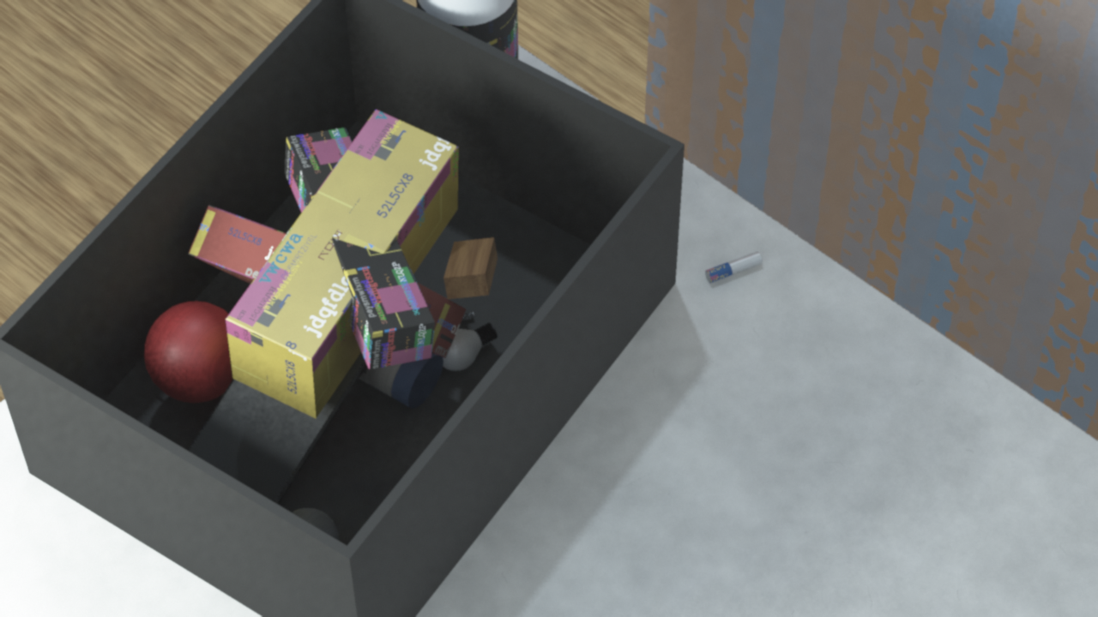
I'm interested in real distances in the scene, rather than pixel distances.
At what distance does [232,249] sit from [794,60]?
2.150 feet

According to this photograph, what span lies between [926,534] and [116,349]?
1.961ft

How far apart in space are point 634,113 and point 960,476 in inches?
51.43

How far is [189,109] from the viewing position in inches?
121.98

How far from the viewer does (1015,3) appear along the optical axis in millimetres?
2019

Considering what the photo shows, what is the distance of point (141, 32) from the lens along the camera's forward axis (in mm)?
3168

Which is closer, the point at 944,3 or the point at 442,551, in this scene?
the point at 442,551

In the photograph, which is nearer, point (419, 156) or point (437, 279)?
point (419, 156)

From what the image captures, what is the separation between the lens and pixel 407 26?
1895 mm

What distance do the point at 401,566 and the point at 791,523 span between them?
296 mm

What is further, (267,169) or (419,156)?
(267,169)

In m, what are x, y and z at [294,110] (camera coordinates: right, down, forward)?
(-0.191, -0.149, 1.933)

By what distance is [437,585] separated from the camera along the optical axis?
1796mm

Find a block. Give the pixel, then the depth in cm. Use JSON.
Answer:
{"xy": [471, 268], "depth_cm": 181.2}

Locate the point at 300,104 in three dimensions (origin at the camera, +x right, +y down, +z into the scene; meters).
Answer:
(-0.187, -0.154, 1.937)

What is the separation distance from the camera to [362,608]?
1.69m

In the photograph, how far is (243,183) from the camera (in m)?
1.92

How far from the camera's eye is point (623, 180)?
6.154ft

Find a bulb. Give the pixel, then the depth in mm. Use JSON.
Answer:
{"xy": [467, 346], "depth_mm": 1880}
